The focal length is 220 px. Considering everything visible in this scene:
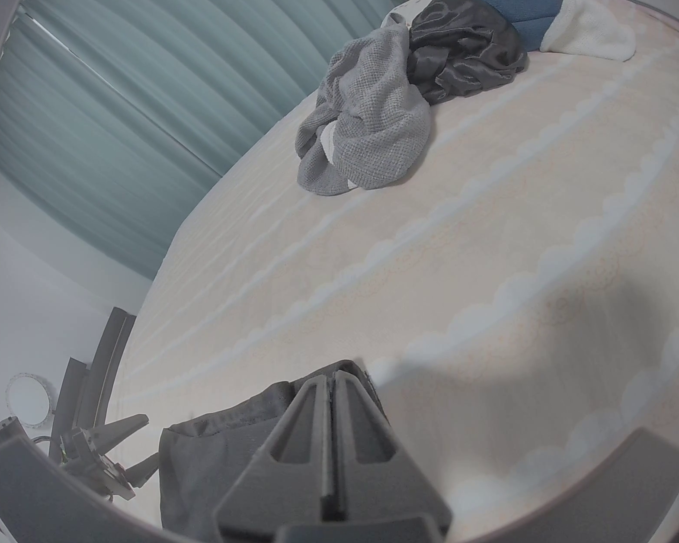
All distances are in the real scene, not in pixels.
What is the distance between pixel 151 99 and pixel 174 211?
2.827 feet

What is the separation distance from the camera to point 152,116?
927 mm

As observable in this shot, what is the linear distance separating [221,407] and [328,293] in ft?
0.524

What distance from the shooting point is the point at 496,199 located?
0.127 m

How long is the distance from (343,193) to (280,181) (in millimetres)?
197

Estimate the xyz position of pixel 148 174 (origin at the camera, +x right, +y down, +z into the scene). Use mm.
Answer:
(-1371, -690, 1196)

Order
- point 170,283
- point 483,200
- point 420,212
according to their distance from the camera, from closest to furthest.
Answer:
point 483,200, point 420,212, point 170,283

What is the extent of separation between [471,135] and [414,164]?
0.192 feet

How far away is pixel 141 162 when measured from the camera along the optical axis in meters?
1.117

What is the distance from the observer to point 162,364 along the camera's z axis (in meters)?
0.333

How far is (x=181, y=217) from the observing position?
1526mm

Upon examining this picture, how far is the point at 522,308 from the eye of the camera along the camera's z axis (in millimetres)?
93

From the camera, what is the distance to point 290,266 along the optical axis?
0.745ft

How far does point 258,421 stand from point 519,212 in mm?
220

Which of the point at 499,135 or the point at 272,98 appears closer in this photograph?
the point at 499,135

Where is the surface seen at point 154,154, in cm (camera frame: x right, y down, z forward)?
(-124.8, -78.4, 111.3)

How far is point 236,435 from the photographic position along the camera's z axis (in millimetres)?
138

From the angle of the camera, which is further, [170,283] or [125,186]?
[125,186]

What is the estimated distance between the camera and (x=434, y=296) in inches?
4.95

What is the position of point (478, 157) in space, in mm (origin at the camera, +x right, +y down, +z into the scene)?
(111, -88, 149)

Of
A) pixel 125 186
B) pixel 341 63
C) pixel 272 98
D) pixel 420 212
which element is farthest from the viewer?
pixel 125 186

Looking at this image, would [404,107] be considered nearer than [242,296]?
Yes

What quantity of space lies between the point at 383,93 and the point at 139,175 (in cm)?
188.4
